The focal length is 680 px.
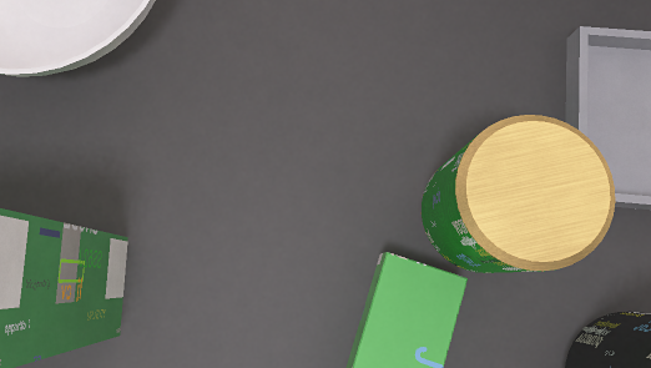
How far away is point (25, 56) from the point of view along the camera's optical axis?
16.50 inches

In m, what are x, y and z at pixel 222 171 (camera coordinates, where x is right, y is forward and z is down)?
(-0.066, 0.433, -0.008)

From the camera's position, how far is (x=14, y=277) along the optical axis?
26.1 centimetres

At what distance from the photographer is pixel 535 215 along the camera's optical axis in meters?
0.323

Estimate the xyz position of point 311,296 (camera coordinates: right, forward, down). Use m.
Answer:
(-0.009, 0.424, 0.069)

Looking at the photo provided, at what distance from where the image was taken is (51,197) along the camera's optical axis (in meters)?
0.428

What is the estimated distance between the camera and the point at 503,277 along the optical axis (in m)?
0.428

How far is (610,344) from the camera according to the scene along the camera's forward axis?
37.2 cm

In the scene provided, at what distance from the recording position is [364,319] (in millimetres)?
395

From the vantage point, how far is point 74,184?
1.408 ft

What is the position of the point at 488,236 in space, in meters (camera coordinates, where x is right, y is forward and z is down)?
(0.074, 0.321, 0.024)

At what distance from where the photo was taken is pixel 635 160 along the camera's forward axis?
43.7 centimetres
